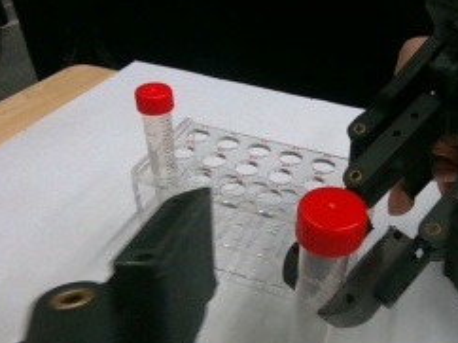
<question>Any idea how wide the red cap @ [330, 213] is?</question>
<answer>Probably around 2.0 centimetres.</answer>
<question>What's the camera's distance to the red cap @ [330, 213]?</question>
<answer>Maybe 12.3 centimetres.</answer>
